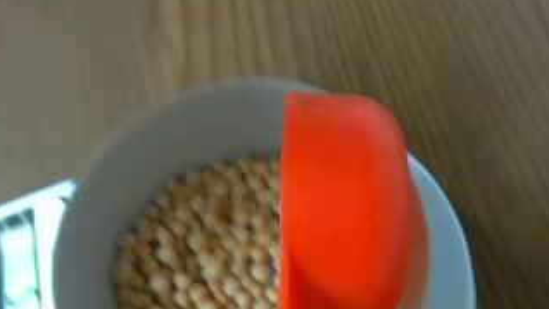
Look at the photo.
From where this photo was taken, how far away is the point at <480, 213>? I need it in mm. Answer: 252
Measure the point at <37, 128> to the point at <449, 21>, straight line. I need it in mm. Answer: 230
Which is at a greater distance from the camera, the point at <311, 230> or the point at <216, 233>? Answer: point at <216, 233>
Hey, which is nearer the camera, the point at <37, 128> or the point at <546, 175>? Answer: point at <546, 175>
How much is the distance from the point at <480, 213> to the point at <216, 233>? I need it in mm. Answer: 123
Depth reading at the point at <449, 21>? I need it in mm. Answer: 304
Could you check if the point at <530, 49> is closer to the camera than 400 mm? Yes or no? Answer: Yes.
